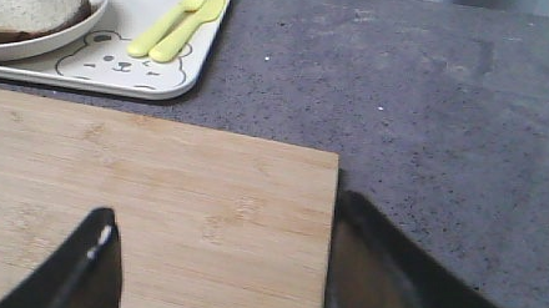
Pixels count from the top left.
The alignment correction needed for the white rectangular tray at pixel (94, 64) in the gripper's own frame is 116 mm to the left and 106 mm down.
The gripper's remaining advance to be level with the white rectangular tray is 409 mm.
